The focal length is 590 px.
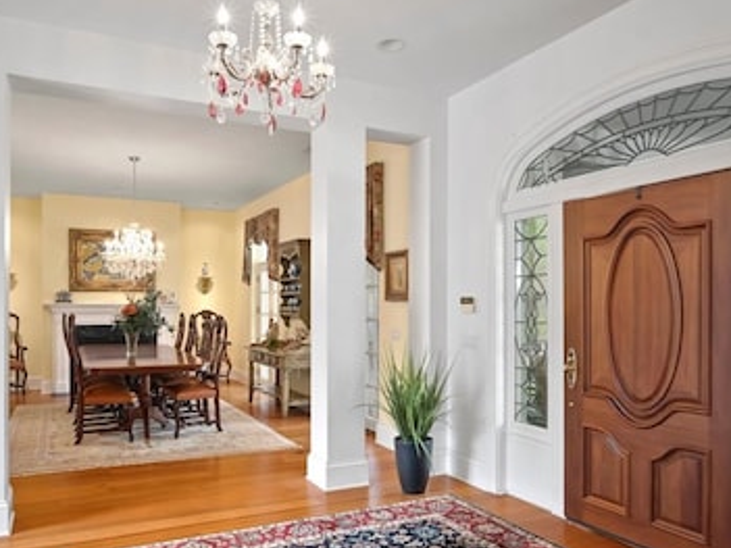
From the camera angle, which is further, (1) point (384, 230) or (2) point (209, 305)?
(2) point (209, 305)

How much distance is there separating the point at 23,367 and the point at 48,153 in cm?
335

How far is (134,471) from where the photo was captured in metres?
4.45

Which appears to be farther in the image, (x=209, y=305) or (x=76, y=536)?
(x=209, y=305)

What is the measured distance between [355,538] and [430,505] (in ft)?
2.54

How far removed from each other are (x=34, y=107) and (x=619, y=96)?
4.67 meters

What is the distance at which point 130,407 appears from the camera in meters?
5.53

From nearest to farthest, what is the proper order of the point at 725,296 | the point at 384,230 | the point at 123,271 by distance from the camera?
the point at 725,296, the point at 384,230, the point at 123,271

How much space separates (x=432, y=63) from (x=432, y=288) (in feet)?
5.32

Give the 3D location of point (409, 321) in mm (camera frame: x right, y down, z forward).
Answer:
(346, 404, 4892)

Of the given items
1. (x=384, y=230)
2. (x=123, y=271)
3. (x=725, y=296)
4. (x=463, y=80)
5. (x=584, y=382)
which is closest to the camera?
(x=725, y=296)

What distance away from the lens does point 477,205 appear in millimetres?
4457

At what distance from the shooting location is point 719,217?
2.93 m

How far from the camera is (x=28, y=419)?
20.8 ft

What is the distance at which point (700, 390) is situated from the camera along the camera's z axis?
9.78 feet

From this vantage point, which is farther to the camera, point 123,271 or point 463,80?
point 123,271

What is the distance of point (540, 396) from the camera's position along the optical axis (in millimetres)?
3988

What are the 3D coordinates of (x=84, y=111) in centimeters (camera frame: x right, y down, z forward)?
(-251, -143, 527)

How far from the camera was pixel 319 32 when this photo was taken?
3.60m

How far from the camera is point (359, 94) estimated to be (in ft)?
14.5

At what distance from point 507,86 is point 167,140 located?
3.60m

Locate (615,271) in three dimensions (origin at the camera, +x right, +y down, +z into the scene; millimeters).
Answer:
(1405, -2, 3456)

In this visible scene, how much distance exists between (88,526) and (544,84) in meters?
3.89
